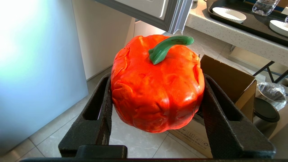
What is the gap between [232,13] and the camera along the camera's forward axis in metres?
0.486

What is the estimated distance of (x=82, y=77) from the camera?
1010 mm

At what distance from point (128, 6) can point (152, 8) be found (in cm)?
8.8

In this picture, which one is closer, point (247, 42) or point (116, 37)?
point (247, 42)

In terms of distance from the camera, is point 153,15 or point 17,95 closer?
point 153,15

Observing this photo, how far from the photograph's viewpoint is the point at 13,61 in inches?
24.43

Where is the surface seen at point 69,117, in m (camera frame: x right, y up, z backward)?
(-0.537, -0.261, -1.036)

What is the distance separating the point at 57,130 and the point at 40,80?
0.389m

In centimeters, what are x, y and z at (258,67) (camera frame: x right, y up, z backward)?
(141.6, 17.8, -177.6)

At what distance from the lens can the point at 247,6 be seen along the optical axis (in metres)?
0.597

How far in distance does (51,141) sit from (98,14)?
2.832 ft

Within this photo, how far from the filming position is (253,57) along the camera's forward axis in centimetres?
175.9

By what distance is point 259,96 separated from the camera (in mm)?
1055

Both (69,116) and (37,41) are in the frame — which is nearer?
(37,41)

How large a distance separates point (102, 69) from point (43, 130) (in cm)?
61.4

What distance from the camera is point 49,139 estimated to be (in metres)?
0.921

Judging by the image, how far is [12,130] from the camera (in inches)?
30.79

